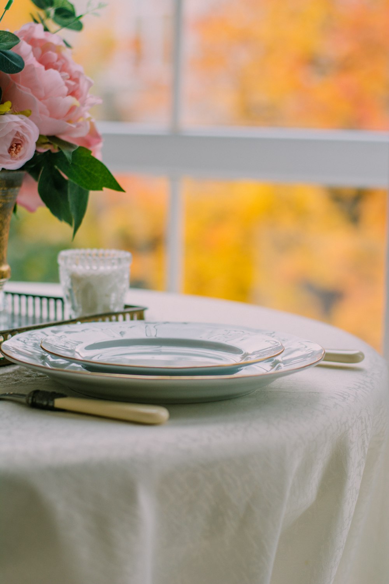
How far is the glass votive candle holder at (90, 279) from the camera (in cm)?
120.2
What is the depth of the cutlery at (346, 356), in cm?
109.6
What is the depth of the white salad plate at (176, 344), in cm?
105.0
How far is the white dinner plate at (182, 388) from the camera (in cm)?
98.1
